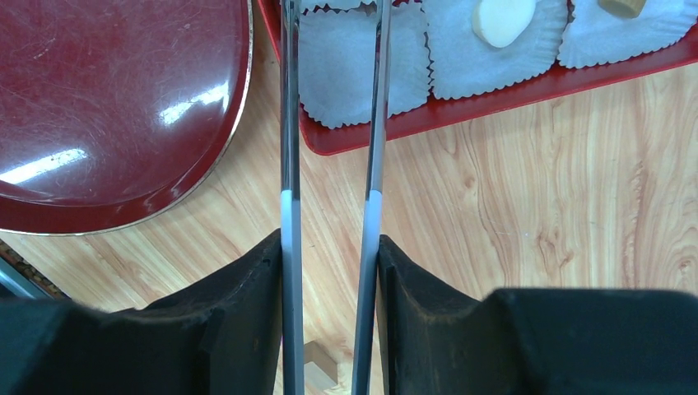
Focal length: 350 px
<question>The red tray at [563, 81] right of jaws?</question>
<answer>yes</answer>
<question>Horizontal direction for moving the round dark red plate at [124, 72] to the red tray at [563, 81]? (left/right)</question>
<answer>right</answer>
